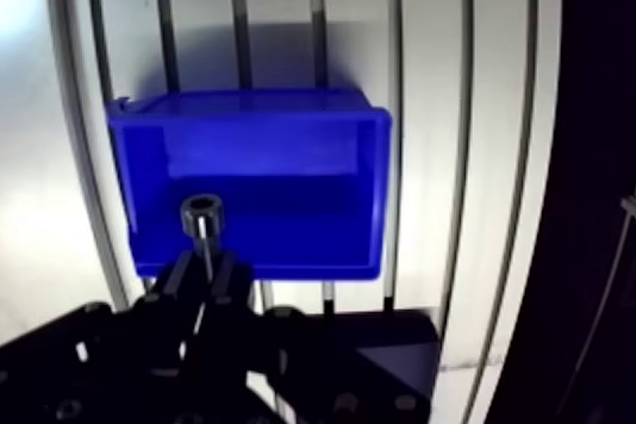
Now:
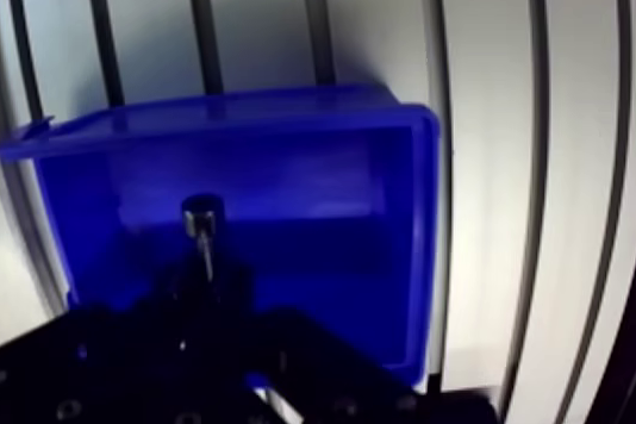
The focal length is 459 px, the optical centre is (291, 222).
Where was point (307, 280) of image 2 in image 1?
[302, 217]
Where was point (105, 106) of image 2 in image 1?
[165, 90]
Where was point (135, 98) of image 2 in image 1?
[188, 87]
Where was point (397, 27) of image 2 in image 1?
[371, 52]
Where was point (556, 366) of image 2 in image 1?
[481, 296]
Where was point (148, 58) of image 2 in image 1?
[200, 61]
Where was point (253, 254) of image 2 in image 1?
[264, 199]
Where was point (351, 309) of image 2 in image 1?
[333, 235]
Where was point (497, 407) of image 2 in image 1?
[437, 325]
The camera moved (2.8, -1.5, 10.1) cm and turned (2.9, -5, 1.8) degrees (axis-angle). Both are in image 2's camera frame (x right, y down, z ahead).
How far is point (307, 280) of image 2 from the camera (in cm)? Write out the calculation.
In image 1: (302, 217)
Lens distortion: small
Without the rotation = (302, 217) rotated by (-2.9, 5, -1.8) degrees = (342, 239)
Shift in y = 239 - 280 = -41 px
Pixels from centre = 239 - 222 = 17 px
Depth = (focal length * move down - pixels from centre * move ahead) / shift = (459 * (-1.5) - 17 * 10.1) / (-41) = (-688.5 - 171.7) / (-41) = -860.2 / (-41) = 21.0 cm
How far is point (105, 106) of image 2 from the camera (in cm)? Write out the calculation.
In image 1: (165, 90)
Lens distortion: too large to triangulate
Depth: about 20.5 cm
